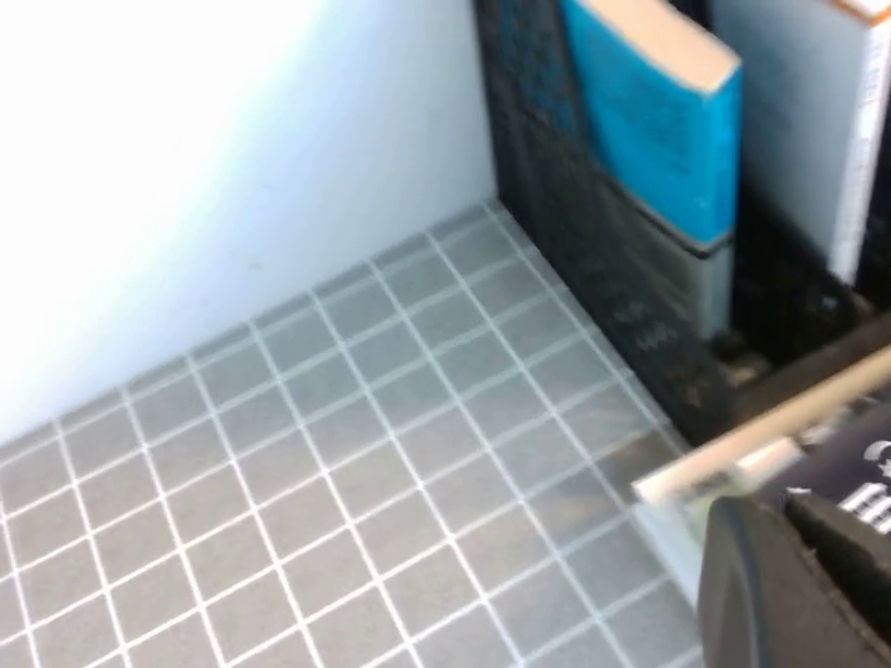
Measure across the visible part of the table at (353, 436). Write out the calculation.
Physical span ≈ 45.4 cm
Endpoints: (28, 436), (673, 436)
Span in the image = 673 − 28 = 645 px
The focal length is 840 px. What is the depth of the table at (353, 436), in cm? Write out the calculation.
Depth = focal length × physical span ÷ span in the image = 840 × 45.4 ÷ 645 = 59.1 cm
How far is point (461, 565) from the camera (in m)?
0.512
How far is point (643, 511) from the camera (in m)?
0.456
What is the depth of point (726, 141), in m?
0.386
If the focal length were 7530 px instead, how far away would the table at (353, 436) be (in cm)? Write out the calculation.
Depth = focal length × physical span ÷ span in the image = 7530 × 45.4 ÷ 645 = 530.0 cm
